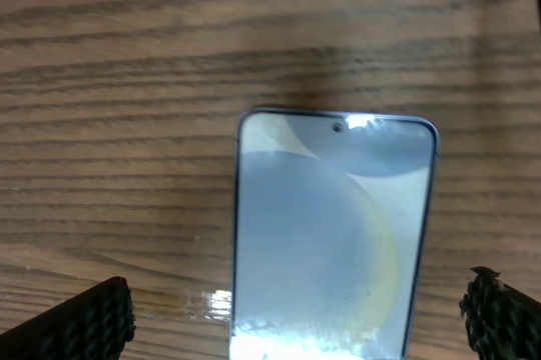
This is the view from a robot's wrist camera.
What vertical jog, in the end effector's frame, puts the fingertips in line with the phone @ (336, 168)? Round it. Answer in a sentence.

For the arm to point straight at the phone @ (336, 168), its up/down shift in the gripper's frame is 0.02 meters up.

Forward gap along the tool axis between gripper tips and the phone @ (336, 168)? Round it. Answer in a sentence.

In the gripper's forward direction, the gap from the tips to the phone @ (336, 168) measures 0.04 meters.

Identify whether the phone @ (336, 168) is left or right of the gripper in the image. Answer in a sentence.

From the hand's current position, the phone @ (336, 168) is to the right.

